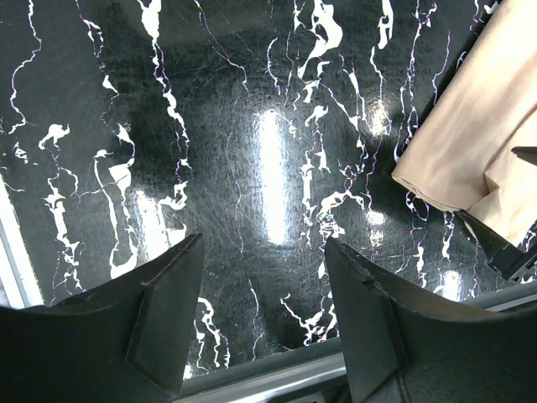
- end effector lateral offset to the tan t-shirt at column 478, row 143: right: 205mm
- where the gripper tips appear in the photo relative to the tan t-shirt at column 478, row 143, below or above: below
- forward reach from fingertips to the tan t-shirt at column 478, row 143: 170mm
